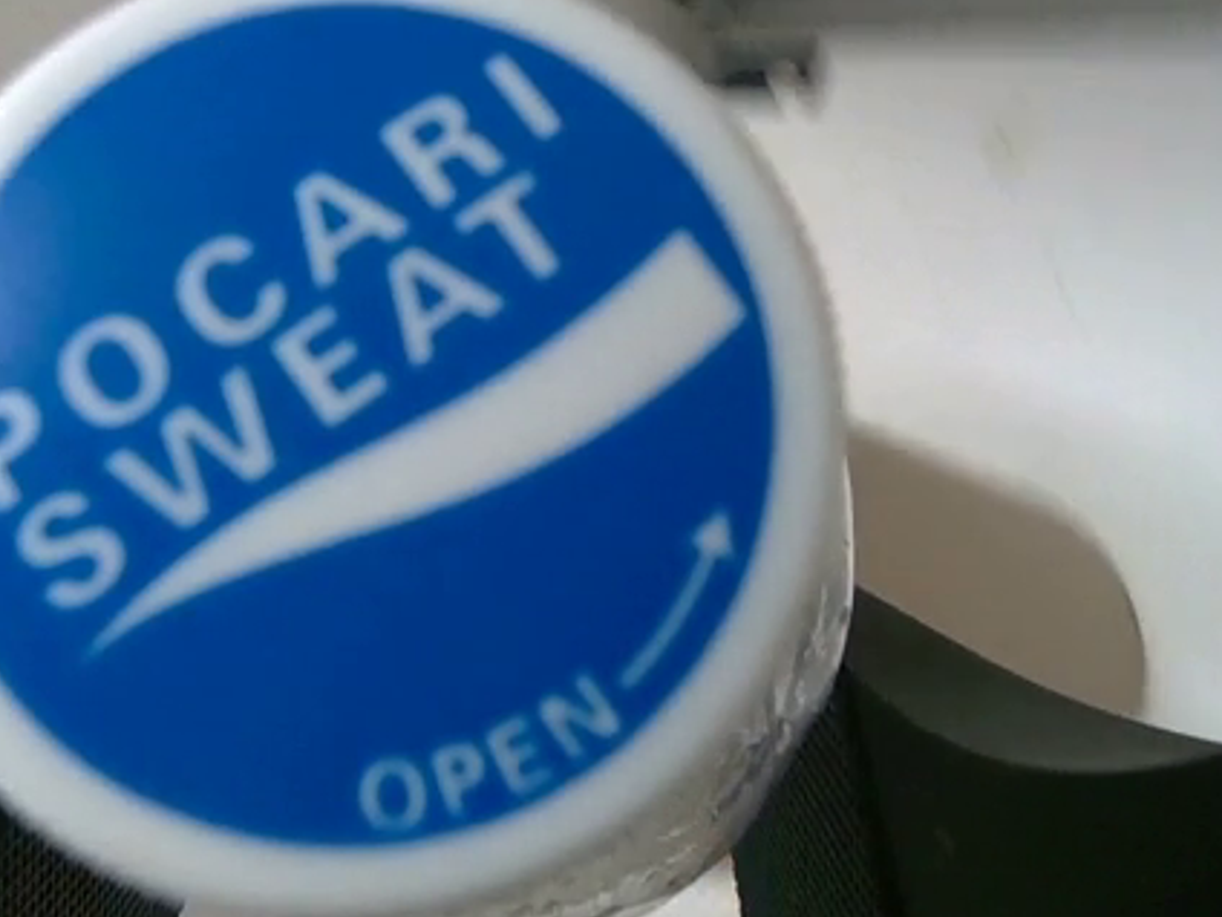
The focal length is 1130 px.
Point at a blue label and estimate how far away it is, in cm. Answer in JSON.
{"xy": [350, 376], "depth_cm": 5.5}
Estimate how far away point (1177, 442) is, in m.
0.46
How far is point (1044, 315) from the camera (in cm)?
52.1
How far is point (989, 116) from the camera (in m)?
0.58
